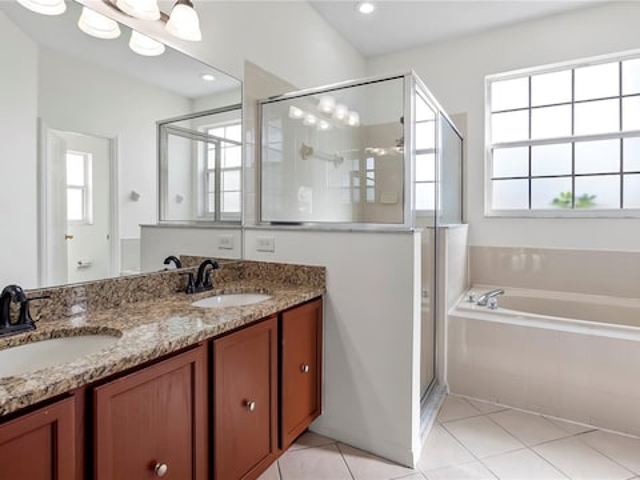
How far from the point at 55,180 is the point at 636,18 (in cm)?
374

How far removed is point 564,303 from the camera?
2820 millimetres

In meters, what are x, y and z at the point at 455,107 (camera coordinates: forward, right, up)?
(3.26, 1.20, 1.17)

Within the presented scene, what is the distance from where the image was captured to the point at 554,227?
2926 millimetres

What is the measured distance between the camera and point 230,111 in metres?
2.06

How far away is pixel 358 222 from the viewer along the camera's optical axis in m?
2.21

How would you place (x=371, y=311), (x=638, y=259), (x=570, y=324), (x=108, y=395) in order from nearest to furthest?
(x=108, y=395)
(x=371, y=311)
(x=570, y=324)
(x=638, y=259)

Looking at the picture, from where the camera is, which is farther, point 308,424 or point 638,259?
point 638,259

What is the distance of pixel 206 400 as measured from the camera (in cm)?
123

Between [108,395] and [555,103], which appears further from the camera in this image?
[555,103]

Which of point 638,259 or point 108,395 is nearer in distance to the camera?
point 108,395

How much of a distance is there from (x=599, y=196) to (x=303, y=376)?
8.94 ft

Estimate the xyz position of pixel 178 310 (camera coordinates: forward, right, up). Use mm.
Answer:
(1480, -556, -275)

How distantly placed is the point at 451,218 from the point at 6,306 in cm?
260

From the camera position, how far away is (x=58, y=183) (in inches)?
51.8

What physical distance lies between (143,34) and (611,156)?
3272 mm

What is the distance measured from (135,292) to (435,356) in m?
1.86

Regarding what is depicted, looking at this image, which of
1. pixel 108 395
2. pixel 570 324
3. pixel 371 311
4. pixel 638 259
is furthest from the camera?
pixel 638 259

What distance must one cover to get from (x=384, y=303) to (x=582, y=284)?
2033 mm

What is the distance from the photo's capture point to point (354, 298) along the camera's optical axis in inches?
73.0

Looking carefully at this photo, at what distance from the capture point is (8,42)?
1188 millimetres

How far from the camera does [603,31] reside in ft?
8.98

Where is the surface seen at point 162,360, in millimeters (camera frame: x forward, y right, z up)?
(1075, -449, -344)
